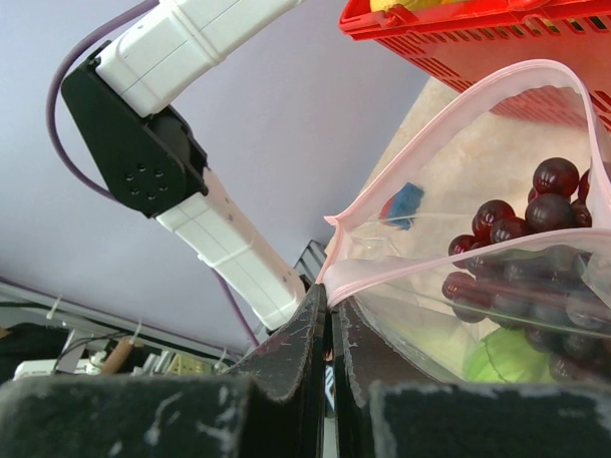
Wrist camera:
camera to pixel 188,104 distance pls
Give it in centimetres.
About 72 centimetres.

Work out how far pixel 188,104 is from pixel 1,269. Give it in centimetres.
About 40 centimetres.

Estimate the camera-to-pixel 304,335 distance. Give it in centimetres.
About 10 centimetres.

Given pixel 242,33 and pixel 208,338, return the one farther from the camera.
Pixel 208,338.

